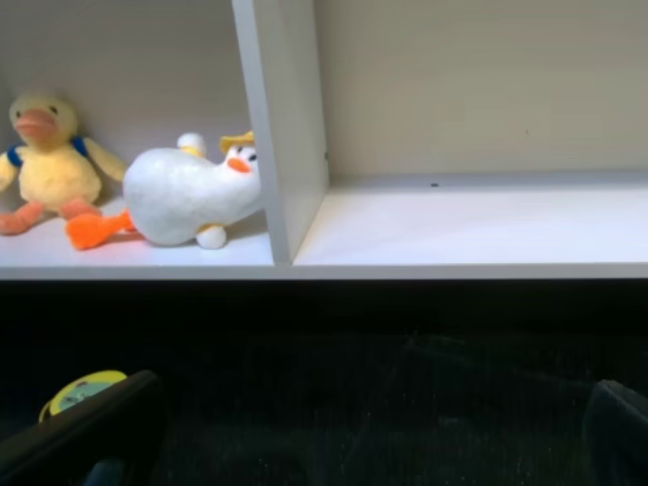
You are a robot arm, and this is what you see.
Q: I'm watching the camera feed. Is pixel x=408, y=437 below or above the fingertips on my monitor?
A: below
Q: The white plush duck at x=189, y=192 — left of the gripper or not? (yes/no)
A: yes
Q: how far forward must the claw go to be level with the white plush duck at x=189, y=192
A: 24.0 centimeters
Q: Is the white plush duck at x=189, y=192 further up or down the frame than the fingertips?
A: up
